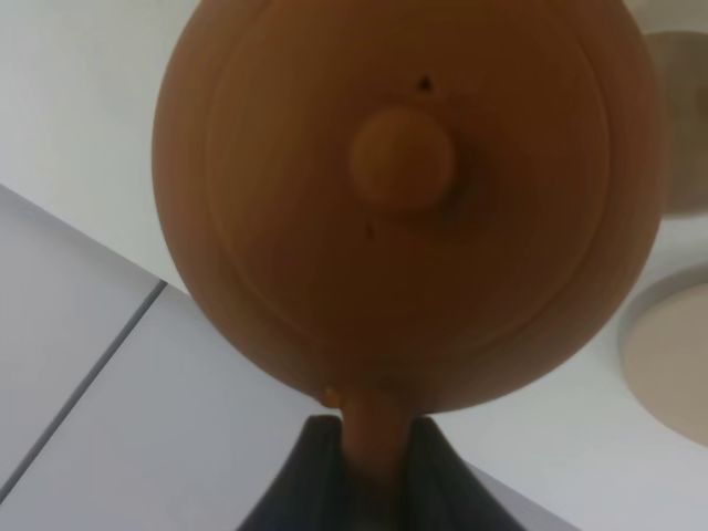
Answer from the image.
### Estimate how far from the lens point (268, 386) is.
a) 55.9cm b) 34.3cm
b

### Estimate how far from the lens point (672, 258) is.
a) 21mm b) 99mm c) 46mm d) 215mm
d

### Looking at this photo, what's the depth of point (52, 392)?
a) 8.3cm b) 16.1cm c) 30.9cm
c

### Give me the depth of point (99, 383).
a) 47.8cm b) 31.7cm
b

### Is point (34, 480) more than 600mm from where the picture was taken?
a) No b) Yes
a

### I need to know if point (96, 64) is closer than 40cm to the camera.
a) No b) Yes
b

